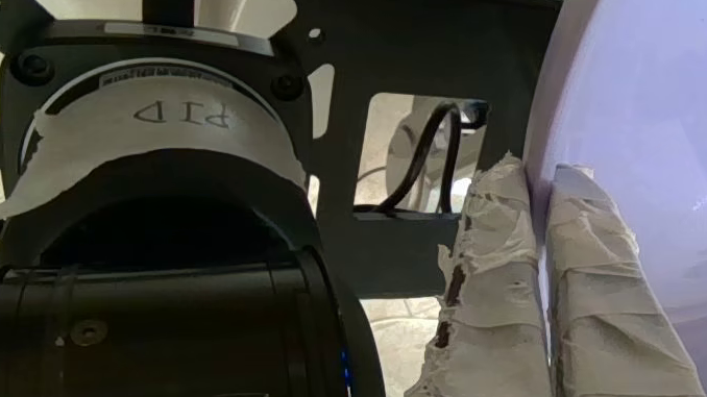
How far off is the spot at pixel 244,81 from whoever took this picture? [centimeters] 24.7 cm
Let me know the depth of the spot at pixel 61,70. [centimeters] 23.5 cm
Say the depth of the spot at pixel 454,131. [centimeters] 29.9 cm
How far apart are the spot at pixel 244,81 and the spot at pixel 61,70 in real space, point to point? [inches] 2.2 in
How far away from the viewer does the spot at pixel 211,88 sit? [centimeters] 22.9 cm
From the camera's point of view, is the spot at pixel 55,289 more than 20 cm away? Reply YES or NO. NO
